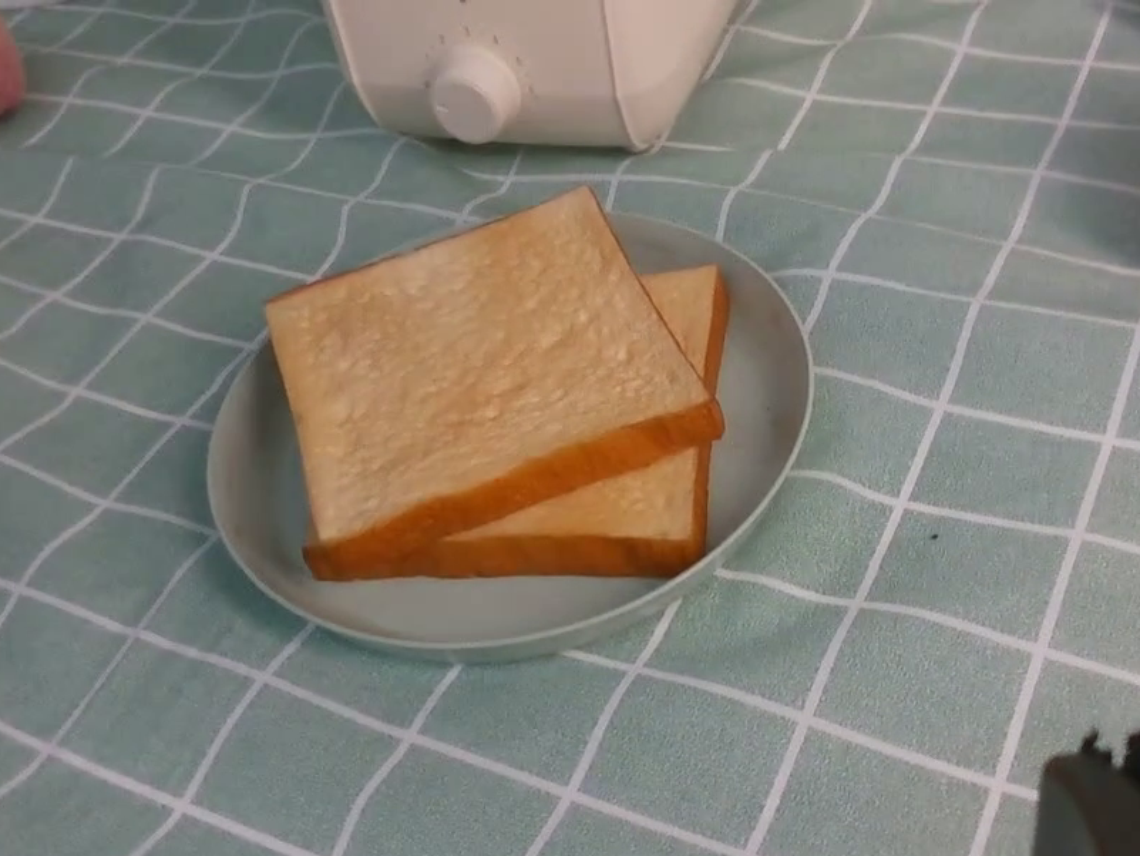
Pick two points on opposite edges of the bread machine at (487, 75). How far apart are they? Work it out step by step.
Actual size: about 13.4 cm
Opposite edges: (346, 75), (700, 75)
Size in pixels = 700 - 346 = 354 px
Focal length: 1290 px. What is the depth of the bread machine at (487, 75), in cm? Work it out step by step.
Depth = focal length * actual size / size in pixels = 1290 * 13.4 / 354 = 48.8 cm
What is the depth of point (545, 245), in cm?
40.6
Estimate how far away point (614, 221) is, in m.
0.45
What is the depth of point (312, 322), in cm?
40.5
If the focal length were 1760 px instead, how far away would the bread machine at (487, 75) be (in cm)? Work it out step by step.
Depth = focal length * actual size / size in pixels = 1760 * 13.4 / 354 = 66.6 cm
